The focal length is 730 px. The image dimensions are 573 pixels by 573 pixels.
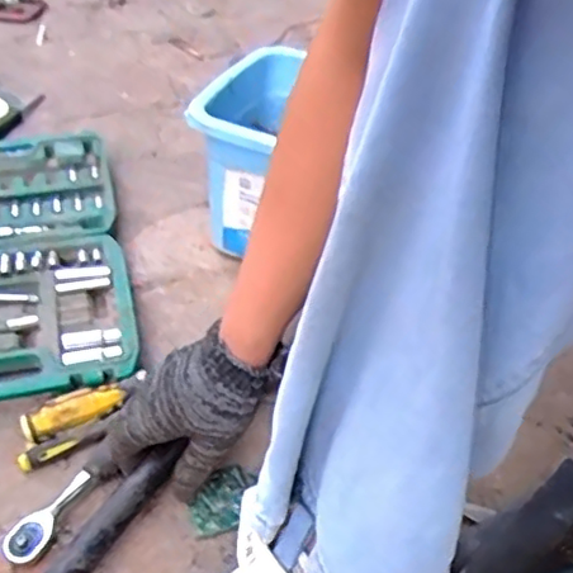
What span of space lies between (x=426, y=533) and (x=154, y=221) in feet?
1.849

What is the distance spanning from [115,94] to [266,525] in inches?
30.57

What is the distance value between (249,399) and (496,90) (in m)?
0.324

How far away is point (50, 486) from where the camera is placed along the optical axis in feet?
1.863

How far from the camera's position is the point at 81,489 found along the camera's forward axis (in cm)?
55.4

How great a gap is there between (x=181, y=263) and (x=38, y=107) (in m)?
0.395

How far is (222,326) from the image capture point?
0.506 meters

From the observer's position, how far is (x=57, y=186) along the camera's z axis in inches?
31.94

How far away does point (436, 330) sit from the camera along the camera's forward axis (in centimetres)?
28.2

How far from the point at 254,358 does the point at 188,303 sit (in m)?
0.236

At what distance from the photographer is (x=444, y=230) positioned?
0.861 feet

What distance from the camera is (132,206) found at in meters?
0.828

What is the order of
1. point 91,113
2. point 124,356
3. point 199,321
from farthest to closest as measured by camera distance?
1. point 91,113
2. point 199,321
3. point 124,356

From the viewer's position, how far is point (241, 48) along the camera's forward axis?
113.3 centimetres

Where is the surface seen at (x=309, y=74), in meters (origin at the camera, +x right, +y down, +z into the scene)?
(0.013, -0.122, 0.422)

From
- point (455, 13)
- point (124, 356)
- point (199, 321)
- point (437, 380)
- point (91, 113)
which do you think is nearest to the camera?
point (455, 13)

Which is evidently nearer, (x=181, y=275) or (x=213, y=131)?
(x=213, y=131)

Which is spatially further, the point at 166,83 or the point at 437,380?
the point at 166,83

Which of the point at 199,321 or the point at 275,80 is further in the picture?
the point at 275,80

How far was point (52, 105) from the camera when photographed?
3.273ft

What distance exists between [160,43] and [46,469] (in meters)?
0.761

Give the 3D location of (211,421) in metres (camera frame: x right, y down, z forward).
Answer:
(-0.053, 0.094, 0.507)

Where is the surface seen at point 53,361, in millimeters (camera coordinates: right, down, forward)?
(-200, 64, 620)
